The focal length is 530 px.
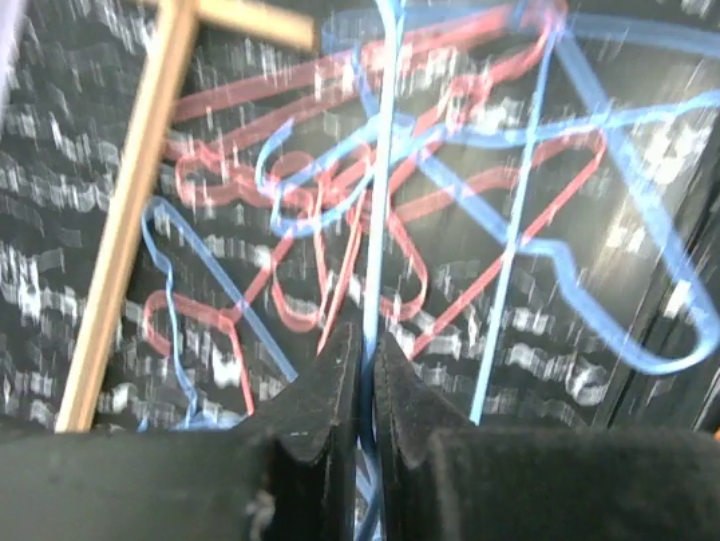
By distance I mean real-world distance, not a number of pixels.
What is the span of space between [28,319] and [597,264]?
62.0 cm

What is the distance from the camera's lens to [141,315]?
57.7cm

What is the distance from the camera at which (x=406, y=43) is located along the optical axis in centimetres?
48.1

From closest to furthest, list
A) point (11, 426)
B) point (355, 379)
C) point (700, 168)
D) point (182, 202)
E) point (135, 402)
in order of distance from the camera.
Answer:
point (355, 379) < point (700, 168) < point (182, 202) < point (135, 402) < point (11, 426)

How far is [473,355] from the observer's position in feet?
1.609

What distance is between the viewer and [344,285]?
516 millimetres

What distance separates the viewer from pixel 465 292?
0.487 metres

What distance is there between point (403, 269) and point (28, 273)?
1.439 feet

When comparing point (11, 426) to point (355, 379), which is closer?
point (355, 379)

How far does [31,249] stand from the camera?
0.607 metres

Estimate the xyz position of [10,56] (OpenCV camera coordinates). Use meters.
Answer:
(-0.392, -0.239, 0.591)

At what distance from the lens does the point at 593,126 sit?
0.447m

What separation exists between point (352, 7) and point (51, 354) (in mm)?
506

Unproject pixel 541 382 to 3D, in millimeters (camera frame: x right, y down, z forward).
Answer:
(167, 103, 477)

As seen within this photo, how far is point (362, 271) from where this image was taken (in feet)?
1.672

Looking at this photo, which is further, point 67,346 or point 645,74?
point 67,346

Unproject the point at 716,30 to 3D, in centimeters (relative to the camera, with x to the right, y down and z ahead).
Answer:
(29.2, -19.7, 41.8)

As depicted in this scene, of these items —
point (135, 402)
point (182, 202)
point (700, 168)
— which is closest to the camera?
point (700, 168)

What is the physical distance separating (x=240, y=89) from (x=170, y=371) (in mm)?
307

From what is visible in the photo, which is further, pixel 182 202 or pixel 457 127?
pixel 182 202

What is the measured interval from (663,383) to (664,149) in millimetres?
204

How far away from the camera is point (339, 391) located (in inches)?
3.74

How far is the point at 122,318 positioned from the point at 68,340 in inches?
3.09
